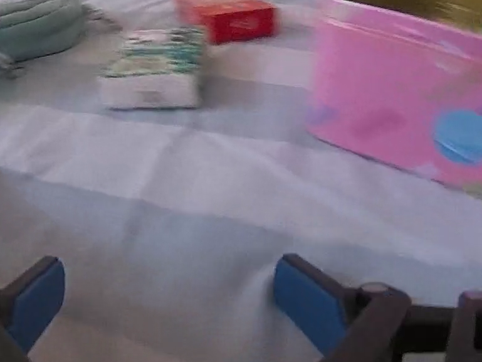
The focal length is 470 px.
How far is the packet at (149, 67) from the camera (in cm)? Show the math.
Actual span ~ 5.6 cm
Opposite edges: (105, 69), (204, 66)
Apparent span = sqrt((204 - 105)**2 + (69 - 66)**2) = 99 px
Distance = focal length * actual span / apparent span = 470 * 5.6 / 99 = 26.6 cm
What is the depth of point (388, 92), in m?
0.18
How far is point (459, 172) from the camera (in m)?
0.18
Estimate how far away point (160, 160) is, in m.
0.22
